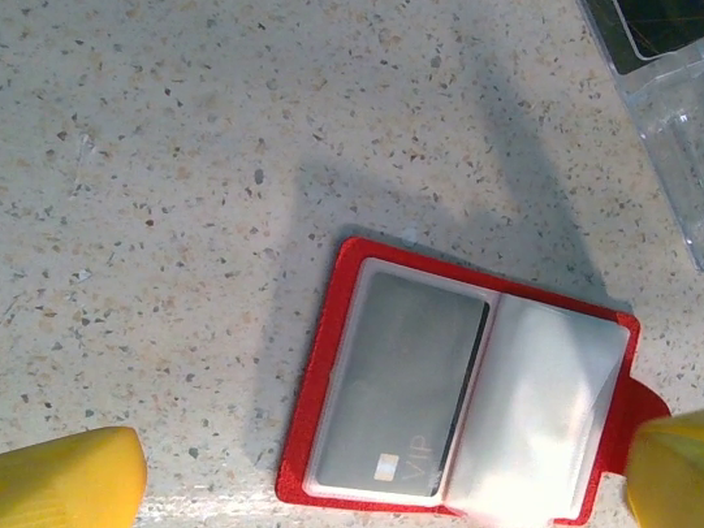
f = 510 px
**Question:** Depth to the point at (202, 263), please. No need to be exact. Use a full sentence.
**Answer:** The distance from the camera to the point at (202, 263) is 7 inches.

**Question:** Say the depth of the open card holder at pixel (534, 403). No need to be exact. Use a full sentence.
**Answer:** Seen from the camera, the open card holder at pixel (534, 403) lies at a depth of 9 inches.

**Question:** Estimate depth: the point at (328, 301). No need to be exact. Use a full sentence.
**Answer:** The range from the camera to the point at (328, 301) is 8 inches.

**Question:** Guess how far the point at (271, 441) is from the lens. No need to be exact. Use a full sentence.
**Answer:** Relative to the camera, the point at (271, 441) sits at a depth of 8 inches.

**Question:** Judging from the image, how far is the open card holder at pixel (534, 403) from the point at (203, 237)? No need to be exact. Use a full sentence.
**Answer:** The vector from the open card holder at pixel (534, 403) to the point at (203, 237) has a length of 6 inches.

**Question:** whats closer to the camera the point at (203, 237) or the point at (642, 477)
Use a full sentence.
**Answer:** When the point at (203, 237) and the point at (642, 477) are compared by distance to the camera, the closer is the point at (642, 477).

